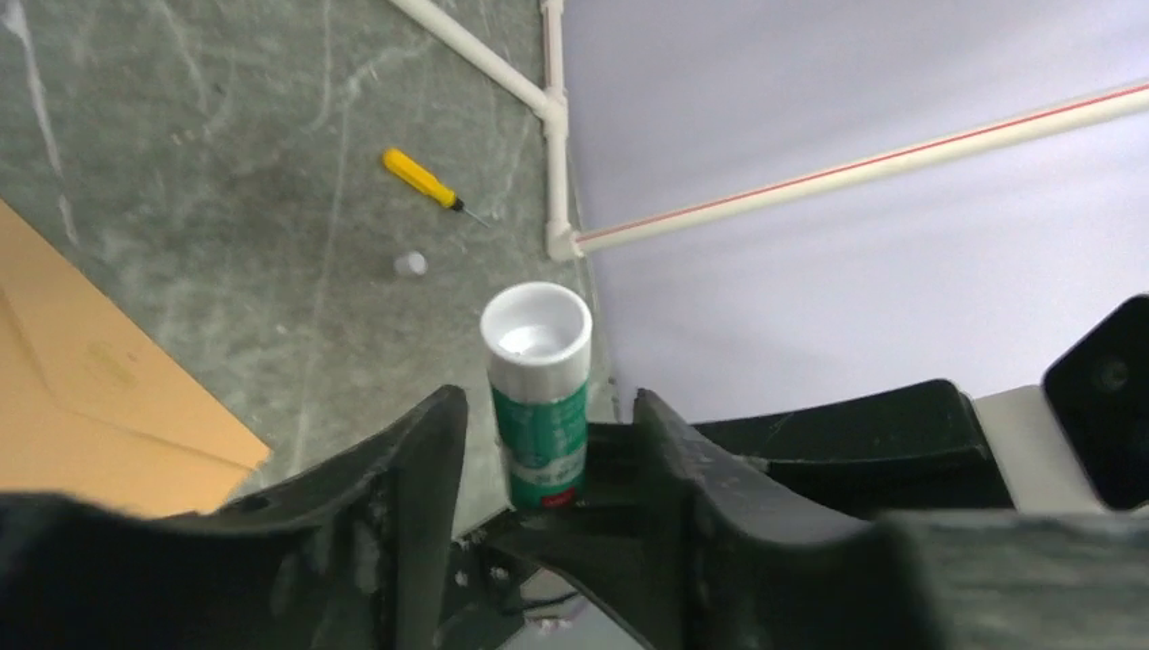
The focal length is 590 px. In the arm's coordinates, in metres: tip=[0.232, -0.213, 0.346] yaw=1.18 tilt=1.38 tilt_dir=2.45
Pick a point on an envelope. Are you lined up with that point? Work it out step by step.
Envelope: at (121, 436)
Going straight down, the gripper lands at: (56, 459)
Error right in the image ≈ 0.027 m
Error up in the image ≈ 0.016 m
Image right, in the arm's axes = (cos(yaw), sin(yaw)) = (cos(1.18), sin(1.18)) = (0.381, 0.925)
Image up, in the arm's axes = (-sin(yaw), cos(yaw)) = (-0.925, 0.381)
Move = error right × image right + error up × image up = 0.027 × (0.381, 0.925) + 0.016 × (-0.925, 0.381) = (-0.005, 0.031) m
New position = tip + move = (0.232, -0.213) + (-0.005, 0.031) = (0.227, -0.182) m
Distance to move = √((-0.005)² + 0.031²) = 0.031 m
Lined up (within 0.02 m)? 0.031 ≥ 0.02, so no
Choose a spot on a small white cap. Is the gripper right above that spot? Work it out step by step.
Small white cap: at (408, 263)
Going straight down, the gripper lands at: (56, 459)
Error right in the image ≈ 0.212 m
Error up in the image ≈ 0.199 m
Image right, in the arm's axes = (cos(yaw), sin(yaw)) = (cos(1.18), sin(1.18)) = (0.381, 0.925)
Image up, in the arm's axes = (-sin(yaw), cos(yaw)) = (-0.925, 0.381)
Move = error right × image right + error up × image up = 0.212 × (0.381, 0.925) + 0.199 × (-0.925, 0.381) = (-0.103, 0.272) m
New position = tip + move = (0.232, -0.213) + (-0.103, 0.272) = (0.129, 0.059) m
Distance to move = √((-0.103)² + 0.272²) = 0.291 m
Lined up (within 0.02 m)? 0.291 ≥ 0.02, so no
